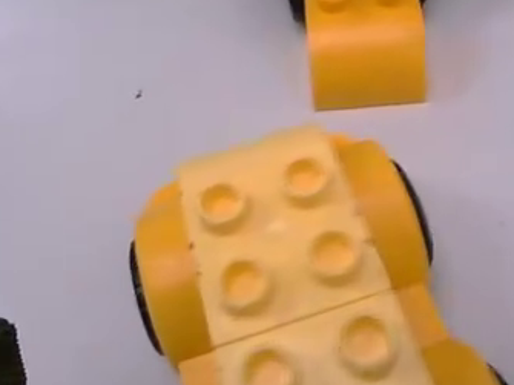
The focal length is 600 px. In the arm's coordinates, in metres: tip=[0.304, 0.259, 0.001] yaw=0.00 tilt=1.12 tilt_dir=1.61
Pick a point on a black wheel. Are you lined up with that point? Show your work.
Black wheel: pixel (155, 344)
Where the gripper would land, going straight down: (291, 355)
Gap right in the image ≈ -0.031 m
Gap up in the image ≈ 0.011 m
Image right, in the arm's axes = (cos(yaw), sin(yaw)) = (cos(0.00), sin(0.00)) = (1.000, 0.000)
Image up, in the arm's axes = (-sin(yaw), cos(yaw)) = (0.000, 1.000)
Move = gap right × image right + gap up × image up = -0.031 × (1.000, 0.000) + 0.011 × (0.000, 1.000) = (-0.031, 0.011) m
Goal = tip + move = (0.304, 0.259) + (-0.031, 0.011) = (0.273, 0.270) m
Distance to move = √((-0.031)² + 0.011²) = 0.033 m
Lined up (within 0.02 m)? 0.033 ≥ 0.02, so no
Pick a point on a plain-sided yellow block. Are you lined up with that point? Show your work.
Plain-sided yellow block: pixel (364, 16)
Where the gripper would land, going straight down: (291, 355)
Gap right in the image ≈ 0.020 m
Gap up in the image ≈ 0.097 m
Image right, in the arm's axes = (cos(yaw), sin(yaw)) = (cos(0.00), sin(0.00)) = (1.000, 0.000)
Image up, in the arm's axes = (-sin(yaw), cos(yaw)) = (0.000, 1.000)
Move = gap right × image right + gap up × image up = 0.020 × (1.000, 0.000) + 0.097 × (0.000, 1.000) = (0.020, 0.097) m
Goal = tip + move = (0.304, 0.259) + (0.020, 0.097) = (0.324, 0.356) m
Distance to move = √(0.020² + 0.097²) = 0.099 m
Lined up (within 0.02 m)? 0.099 ≥ 0.02, so no
